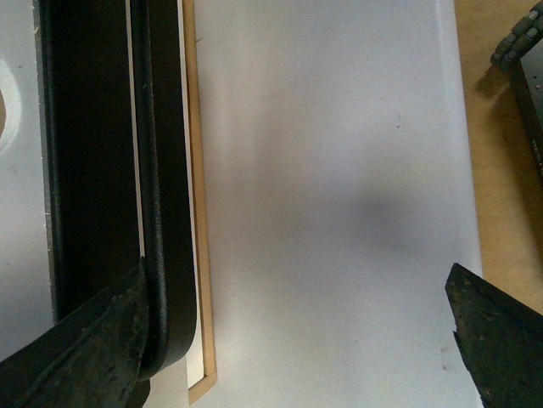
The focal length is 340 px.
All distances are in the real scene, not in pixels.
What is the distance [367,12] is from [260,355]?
10.17 inches

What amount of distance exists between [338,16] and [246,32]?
0.072 m

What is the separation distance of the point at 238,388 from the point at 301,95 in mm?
231

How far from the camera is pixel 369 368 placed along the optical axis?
22.7cm

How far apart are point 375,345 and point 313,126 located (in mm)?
156

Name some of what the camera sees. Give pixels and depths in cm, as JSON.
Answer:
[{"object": "drawer", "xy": [17, 255], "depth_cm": 9.7}]

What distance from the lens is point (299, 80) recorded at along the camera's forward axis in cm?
24.4

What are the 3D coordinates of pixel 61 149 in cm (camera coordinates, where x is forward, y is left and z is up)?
(9.0, 5.6, 1.6)

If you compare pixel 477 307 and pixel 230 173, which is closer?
pixel 477 307

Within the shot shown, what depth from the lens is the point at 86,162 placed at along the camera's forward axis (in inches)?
3.64

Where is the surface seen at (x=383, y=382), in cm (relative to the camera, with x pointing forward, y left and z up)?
(22.3, -7.5, -11.5)

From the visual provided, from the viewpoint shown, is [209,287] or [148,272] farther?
[209,287]

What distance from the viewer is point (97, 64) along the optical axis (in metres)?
0.095

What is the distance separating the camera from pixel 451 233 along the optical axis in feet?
0.677

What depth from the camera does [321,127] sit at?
0.782ft

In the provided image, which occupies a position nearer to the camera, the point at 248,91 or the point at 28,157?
the point at 28,157

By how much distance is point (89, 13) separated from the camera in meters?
0.095

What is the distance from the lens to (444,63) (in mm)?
209
